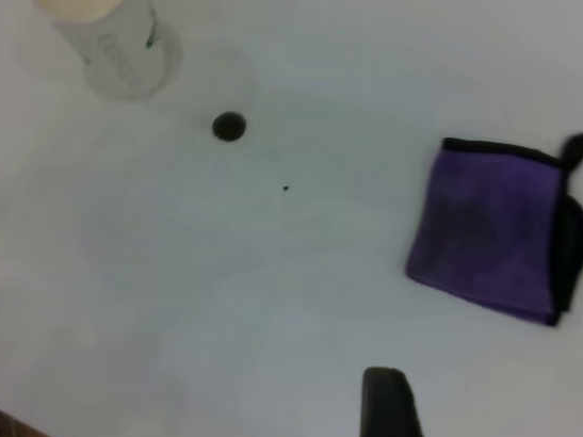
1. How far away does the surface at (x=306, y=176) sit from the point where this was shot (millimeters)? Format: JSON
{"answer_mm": 518}
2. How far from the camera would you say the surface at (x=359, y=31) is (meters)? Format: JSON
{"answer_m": 0.570}
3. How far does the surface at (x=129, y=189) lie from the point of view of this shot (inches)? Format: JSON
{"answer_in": 20.7}
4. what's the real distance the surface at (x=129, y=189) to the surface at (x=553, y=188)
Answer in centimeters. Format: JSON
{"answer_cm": 32.6}
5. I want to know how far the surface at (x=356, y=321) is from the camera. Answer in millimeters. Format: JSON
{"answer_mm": 469}
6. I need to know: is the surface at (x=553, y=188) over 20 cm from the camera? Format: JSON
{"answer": true}
